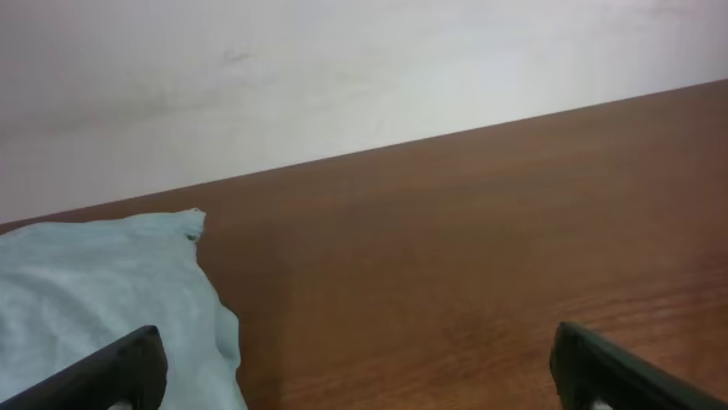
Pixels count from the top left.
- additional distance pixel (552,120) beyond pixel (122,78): 5 inches.
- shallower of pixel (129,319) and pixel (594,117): Pixel (129,319).
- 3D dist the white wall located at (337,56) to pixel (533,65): 12 inches.
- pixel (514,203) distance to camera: 18 inches.
